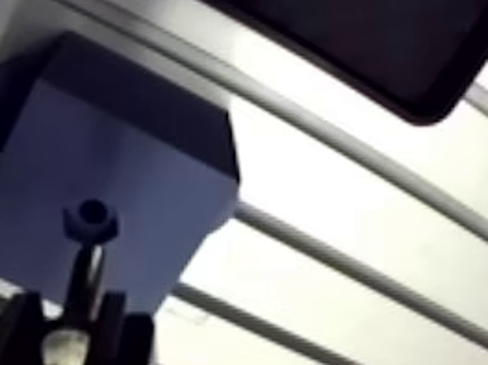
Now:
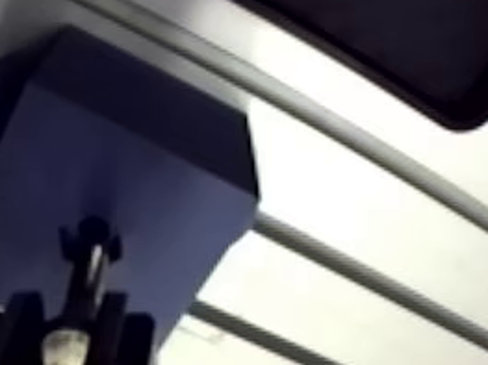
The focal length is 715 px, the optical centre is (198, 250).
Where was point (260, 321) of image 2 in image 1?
[242, 304]
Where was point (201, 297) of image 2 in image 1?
[184, 279]
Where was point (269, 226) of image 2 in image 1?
[250, 215]
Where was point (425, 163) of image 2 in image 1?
[392, 156]
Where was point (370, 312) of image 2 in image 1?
[343, 295]
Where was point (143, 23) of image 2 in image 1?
[136, 29]
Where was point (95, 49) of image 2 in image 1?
[93, 52]
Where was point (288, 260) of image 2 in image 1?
[267, 246]
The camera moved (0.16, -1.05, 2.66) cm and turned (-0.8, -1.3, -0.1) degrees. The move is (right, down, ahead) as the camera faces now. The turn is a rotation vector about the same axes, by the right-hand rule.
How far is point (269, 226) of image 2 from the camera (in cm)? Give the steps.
Match in image 1: (250, 215)
Lens distortion: small
Corrected for the turn = (250, 215) rotated by (0.8, 1.3, 0.1) degrees = (266, 205)
Shift in y = 205 − 226 = -21 px
Pixels from centre = 205 − 250 = -45 px
Depth = (focal length × move down − pixels from centre × move ahead) ÷ shift = (715 × (-1.05) − (-45) × 2.66) ÷ (-21) = (-750.75 − (-119.7)) ÷ (-21) = -631.05 ÷ (-21) = 30.0 cm
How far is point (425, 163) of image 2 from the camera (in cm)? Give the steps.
Match in image 1: (392, 156)
Lens distortion: too large to triangulate
Depth ≈ 27.1 cm
